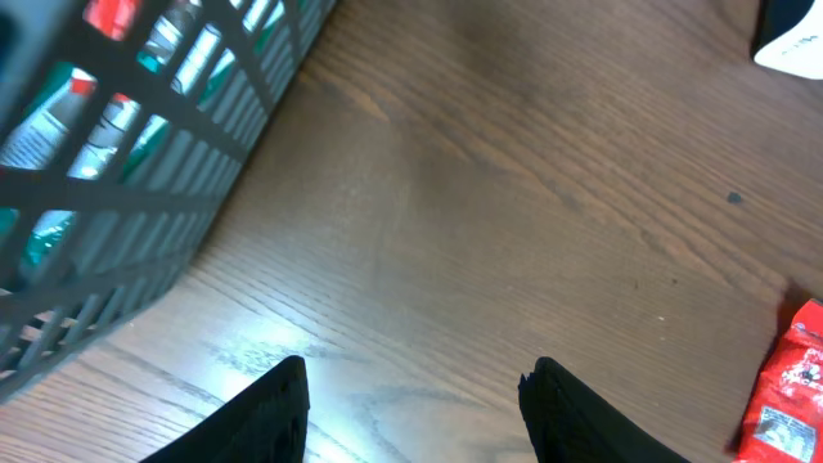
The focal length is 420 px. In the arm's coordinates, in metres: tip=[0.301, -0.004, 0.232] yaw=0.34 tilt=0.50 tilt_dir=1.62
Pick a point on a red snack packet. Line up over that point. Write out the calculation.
Red snack packet: at (785, 412)
Going straight down, the gripper lands at: (364, 280)
Error right in the image ≈ 0.370 m
Error up in the image ≈ -0.114 m
Image right, in the arm's axes = (cos(yaw), sin(yaw)) = (cos(0.34), sin(0.34)) = (0.943, 0.333)
Image up, in the arm's axes = (-sin(yaw), cos(yaw)) = (-0.333, 0.943)
Move = error right * image right + error up * image up = 0.370 * (0.943, 0.333) + (-0.114) * (-0.333, 0.943) = (0.387, 0.016) m
New position = tip + move = (0.301, -0.004) + (0.387, 0.016) = (0.688, 0.012) m
Length of the move = sqrt(0.387^2 + 0.016^2) = 0.387 m
Lined up to begin with (within 0.02 m)? 0.387 >= 0.02, so no
